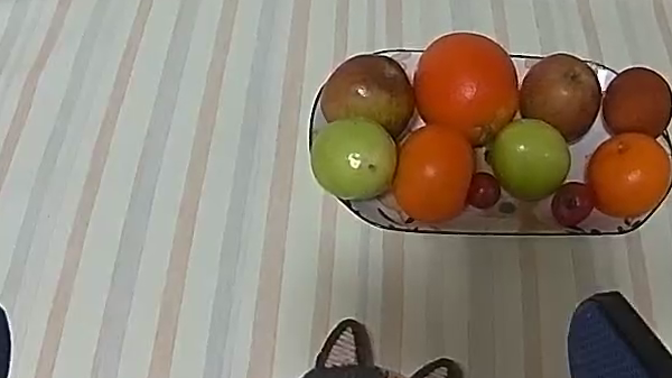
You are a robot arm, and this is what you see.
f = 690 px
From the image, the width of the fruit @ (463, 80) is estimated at 7.5cm.
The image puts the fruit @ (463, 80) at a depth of 45.1cm.
